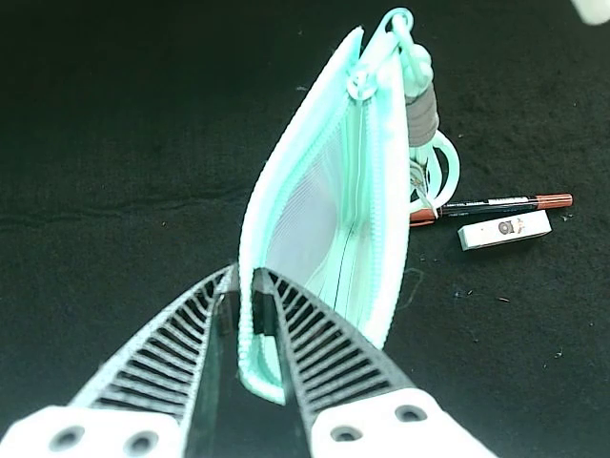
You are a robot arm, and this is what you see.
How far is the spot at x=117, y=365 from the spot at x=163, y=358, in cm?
Straight line: 1.0 centimetres.
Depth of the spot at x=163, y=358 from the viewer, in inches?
Its depth is about 4.0 inches.
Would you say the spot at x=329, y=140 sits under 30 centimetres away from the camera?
Yep.
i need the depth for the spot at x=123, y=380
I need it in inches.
That's 3.7 inches.
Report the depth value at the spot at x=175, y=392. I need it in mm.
Depth: 91 millimetres.
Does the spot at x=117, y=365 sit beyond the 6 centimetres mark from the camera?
Yep.
